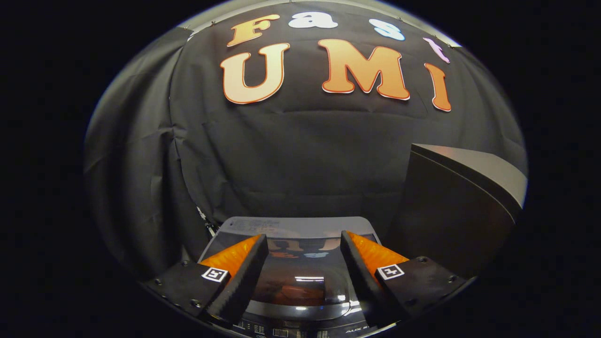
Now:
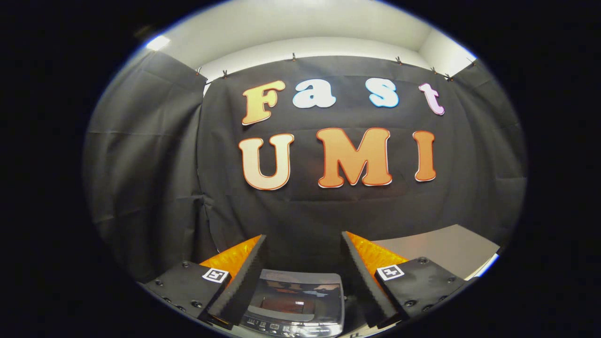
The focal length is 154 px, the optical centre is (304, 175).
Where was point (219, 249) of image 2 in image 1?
[196, 200]
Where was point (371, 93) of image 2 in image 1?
[375, 27]
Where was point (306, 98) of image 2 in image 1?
[304, 22]
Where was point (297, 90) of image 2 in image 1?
[294, 17]
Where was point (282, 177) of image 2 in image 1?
[273, 84]
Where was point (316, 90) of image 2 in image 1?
[315, 18]
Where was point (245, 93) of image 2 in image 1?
[233, 27]
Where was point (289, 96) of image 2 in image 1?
[285, 21]
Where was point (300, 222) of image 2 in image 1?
[297, 142]
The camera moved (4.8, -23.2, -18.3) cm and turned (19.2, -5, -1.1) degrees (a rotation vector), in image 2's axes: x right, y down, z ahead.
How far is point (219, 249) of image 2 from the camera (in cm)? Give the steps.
Same point in image 1: (196, 200)
Lens distortion: too large to triangulate
Estimated depth ≈ 83.4 cm
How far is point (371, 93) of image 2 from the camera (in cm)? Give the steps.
Same point in image 1: (375, 27)
Lens distortion: too large to triangulate
Estimated depth ≈ 76.4 cm
